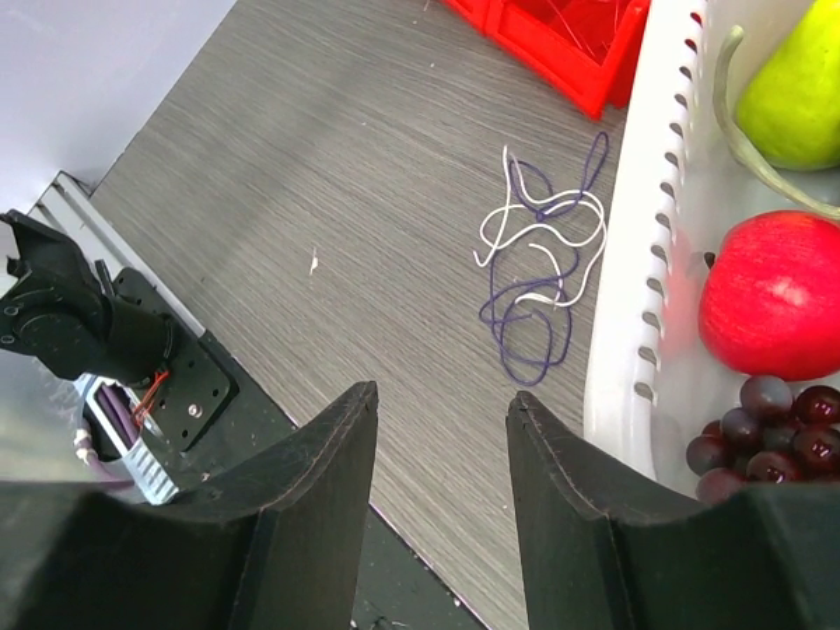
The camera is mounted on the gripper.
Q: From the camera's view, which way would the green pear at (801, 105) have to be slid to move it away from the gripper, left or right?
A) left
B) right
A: B
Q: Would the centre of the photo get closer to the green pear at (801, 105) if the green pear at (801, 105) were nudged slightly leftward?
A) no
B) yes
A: B
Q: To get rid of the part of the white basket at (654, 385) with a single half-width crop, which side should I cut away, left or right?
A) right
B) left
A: A
